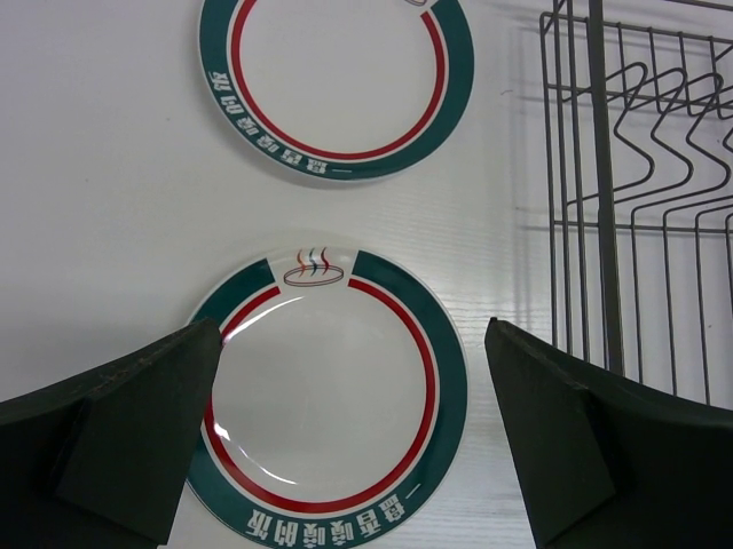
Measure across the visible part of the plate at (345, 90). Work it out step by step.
True size ≈ 18.7 cm
Edge pixels: (211, 90), (470, 90)
Size in the image = 470 − 211 = 259 px
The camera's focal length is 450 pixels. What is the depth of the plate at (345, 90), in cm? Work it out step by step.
Depth = focal length × true size ÷ size in the image = 450 × 18.7 ÷ 259 = 32.5 cm
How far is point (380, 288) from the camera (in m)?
0.32
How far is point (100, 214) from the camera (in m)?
0.29
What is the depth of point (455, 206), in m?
0.34
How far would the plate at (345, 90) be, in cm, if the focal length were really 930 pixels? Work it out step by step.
Depth = focal length × true size ÷ size in the image = 930 × 18.7 ÷ 259 = 67.1 cm
